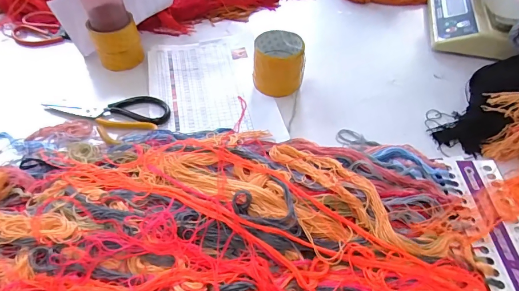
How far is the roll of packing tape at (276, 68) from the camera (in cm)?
58.2
